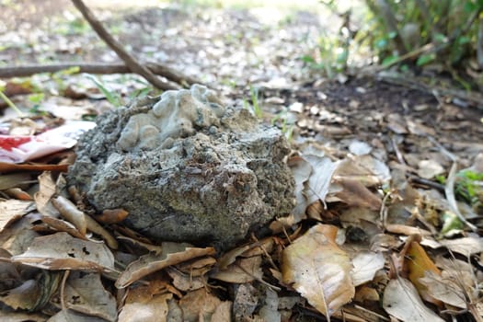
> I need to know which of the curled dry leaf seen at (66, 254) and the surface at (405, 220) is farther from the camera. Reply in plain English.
The surface at (405, 220) is the farther one.
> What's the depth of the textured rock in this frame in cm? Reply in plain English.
Maybe 38.2 cm.
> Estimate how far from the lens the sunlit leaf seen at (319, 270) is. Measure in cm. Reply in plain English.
38.6 cm from the camera.
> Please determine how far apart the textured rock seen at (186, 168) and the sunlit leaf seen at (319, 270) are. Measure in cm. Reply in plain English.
roughly 10.2 cm
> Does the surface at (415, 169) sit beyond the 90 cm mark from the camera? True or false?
False
